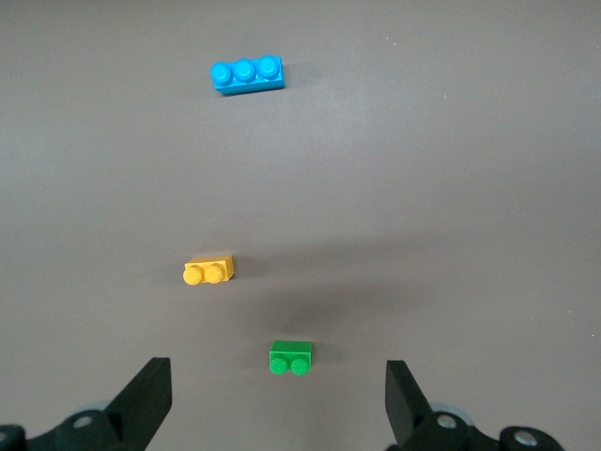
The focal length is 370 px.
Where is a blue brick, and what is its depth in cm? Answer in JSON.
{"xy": [245, 75], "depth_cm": 47.7}
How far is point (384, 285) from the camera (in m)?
0.565
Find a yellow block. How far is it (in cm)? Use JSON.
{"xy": [205, 270], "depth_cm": 52.9}
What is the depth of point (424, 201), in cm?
54.1
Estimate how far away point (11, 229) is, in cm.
57.9
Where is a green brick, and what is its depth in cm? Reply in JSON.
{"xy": [291, 356], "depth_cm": 54.6}
